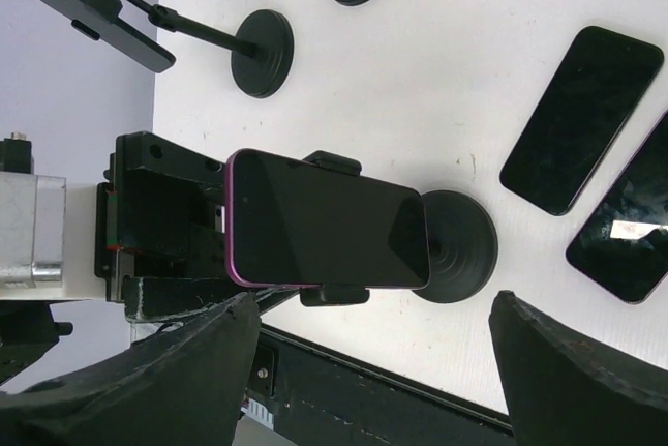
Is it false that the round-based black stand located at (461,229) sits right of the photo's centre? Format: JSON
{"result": "no"}
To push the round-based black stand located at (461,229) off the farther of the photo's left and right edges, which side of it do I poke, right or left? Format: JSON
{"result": "right"}
